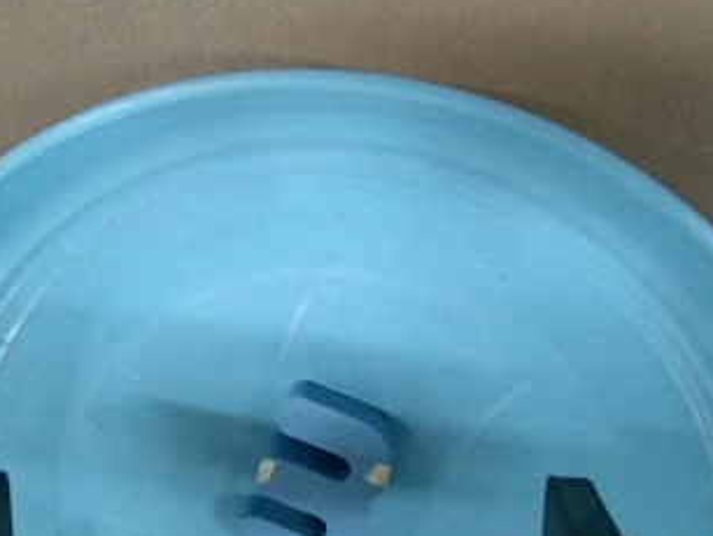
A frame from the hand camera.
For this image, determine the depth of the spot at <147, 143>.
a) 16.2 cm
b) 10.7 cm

a

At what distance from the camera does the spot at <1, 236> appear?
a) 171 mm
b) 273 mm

a

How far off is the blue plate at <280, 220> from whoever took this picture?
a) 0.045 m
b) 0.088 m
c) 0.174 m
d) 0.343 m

c

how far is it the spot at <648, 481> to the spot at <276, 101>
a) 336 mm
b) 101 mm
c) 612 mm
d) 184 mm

b

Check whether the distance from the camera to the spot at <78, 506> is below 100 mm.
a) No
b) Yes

a

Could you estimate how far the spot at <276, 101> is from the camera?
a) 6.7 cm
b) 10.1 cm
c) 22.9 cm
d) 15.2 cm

d

